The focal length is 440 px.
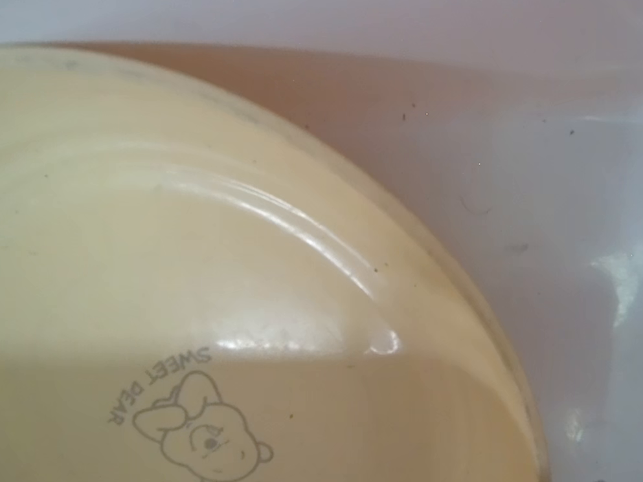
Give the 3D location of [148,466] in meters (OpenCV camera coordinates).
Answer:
(-0.051, 0.066, 0.151)

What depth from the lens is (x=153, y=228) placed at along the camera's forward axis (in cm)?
13.0

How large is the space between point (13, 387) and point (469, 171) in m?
0.151

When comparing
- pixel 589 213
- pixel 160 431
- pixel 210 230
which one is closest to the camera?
pixel 589 213

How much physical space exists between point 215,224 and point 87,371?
0.063 meters

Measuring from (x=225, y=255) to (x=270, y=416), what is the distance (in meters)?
0.046

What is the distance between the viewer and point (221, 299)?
131 millimetres

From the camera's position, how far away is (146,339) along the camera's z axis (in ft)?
0.464

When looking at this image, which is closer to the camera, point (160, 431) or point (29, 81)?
point (29, 81)

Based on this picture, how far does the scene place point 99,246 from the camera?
0.137m

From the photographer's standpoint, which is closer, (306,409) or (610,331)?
(610,331)

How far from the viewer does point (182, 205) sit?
0.126 metres

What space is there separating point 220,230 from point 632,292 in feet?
0.374

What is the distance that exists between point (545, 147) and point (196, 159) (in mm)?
89

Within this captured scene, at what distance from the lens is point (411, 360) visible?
117 millimetres

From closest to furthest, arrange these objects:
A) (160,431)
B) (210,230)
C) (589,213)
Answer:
(589,213) → (210,230) → (160,431)

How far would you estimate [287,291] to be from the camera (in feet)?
0.406

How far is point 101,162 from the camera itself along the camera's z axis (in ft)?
0.417

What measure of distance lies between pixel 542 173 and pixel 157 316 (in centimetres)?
11.4

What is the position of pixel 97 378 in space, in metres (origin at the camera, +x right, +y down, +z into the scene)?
(-0.064, 0.039, 0.151)

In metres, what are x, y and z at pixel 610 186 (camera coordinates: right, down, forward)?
(0.077, -0.014, 0.103)

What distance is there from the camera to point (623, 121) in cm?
9.9

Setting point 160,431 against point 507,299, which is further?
point 160,431
